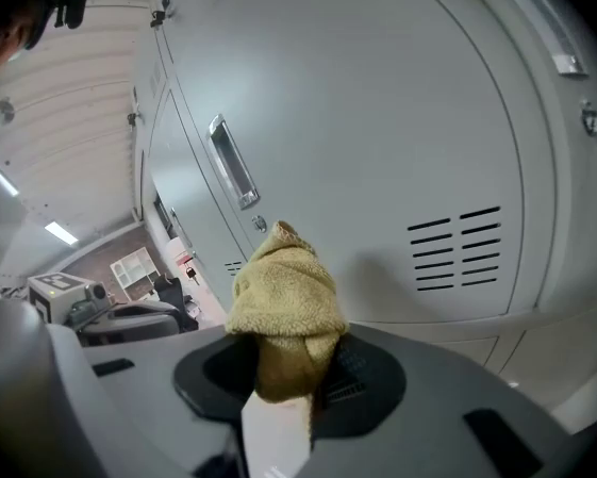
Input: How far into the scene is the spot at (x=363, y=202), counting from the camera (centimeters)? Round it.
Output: 11 cm
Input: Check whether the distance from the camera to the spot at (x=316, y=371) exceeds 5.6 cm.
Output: yes
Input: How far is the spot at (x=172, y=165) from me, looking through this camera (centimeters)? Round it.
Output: 25 cm
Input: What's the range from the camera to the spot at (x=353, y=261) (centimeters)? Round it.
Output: 14 cm
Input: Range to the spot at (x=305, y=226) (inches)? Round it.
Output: 6 in
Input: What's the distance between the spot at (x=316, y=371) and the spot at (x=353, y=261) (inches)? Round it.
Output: 4 in
